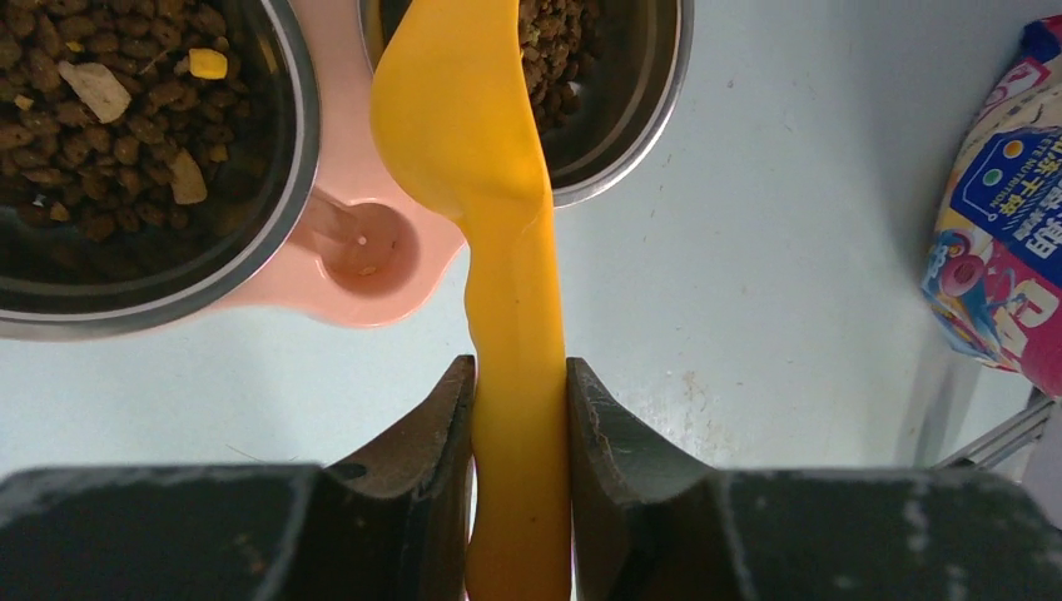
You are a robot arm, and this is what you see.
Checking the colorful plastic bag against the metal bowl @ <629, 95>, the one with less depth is the metal bowl.
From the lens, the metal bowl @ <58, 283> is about 16.3 centimetres away.
